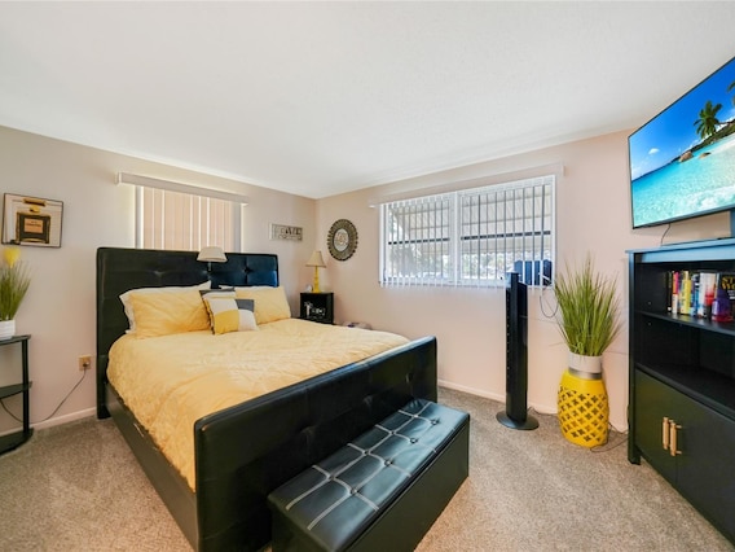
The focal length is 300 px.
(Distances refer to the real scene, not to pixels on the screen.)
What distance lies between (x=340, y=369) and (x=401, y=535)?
28.7 inches

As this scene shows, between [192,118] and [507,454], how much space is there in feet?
10.5

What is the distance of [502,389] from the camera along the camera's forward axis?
9.09 ft

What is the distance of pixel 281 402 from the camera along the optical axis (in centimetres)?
128

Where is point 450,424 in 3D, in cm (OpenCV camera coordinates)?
(47, 83, 166)

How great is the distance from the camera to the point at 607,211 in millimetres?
2268

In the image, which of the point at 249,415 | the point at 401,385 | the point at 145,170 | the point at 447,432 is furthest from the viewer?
the point at 145,170

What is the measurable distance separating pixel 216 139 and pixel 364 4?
1782 mm

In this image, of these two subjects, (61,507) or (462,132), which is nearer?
(61,507)

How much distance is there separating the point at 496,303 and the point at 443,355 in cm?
79

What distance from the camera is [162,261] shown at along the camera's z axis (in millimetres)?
2868

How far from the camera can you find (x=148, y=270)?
279 cm

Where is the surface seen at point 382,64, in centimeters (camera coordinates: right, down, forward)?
(8, -113, 161)

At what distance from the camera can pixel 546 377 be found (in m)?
2.53

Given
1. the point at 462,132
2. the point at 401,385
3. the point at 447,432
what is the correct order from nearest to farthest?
the point at 447,432 → the point at 401,385 → the point at 462,132

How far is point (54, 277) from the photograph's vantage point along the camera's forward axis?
96.3 inches

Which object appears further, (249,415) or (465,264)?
(465,264)

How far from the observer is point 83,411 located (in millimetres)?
2563

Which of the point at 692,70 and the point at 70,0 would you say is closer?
the point at 70,0

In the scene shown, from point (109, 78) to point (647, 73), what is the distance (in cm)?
304

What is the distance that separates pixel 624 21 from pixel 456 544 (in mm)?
2452

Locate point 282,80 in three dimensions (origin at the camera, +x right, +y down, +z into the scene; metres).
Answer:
(-0.49, -1.14, 1.76)

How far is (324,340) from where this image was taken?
2268mm
